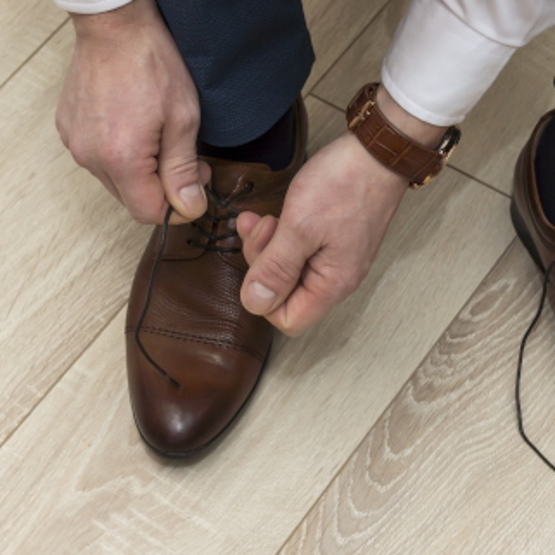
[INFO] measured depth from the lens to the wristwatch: 82.2 centimeters
